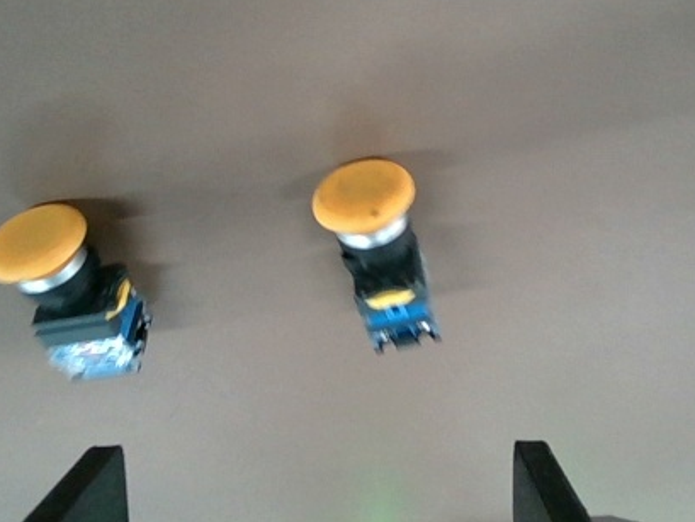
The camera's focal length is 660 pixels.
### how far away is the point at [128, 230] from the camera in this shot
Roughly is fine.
11 inches

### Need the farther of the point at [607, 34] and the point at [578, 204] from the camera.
The point at [578, 204]

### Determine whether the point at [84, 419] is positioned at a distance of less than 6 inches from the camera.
No

